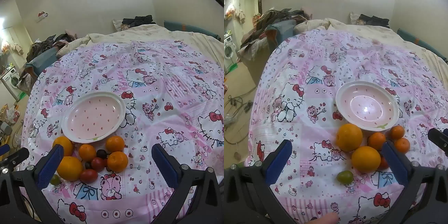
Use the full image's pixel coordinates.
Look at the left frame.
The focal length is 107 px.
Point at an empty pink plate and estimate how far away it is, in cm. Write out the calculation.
Pixel: (93, 117)
Opposite edges: (62, 130), (125, 104)
Apparent size = √((125 - 62)² + (130 - 104)²) = 68 px
Physical size ≈ 19.6 cm
Distance = focal length · physical size / apparent size = 107 · 19.6 / 68 = 30.8 cm
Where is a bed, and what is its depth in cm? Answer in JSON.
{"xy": [172, 89], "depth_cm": 29.6}
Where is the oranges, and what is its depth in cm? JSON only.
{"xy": [69, 168], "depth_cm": 19.5}
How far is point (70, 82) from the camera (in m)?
0.505
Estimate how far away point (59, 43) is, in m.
0.775
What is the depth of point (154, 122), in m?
0.267
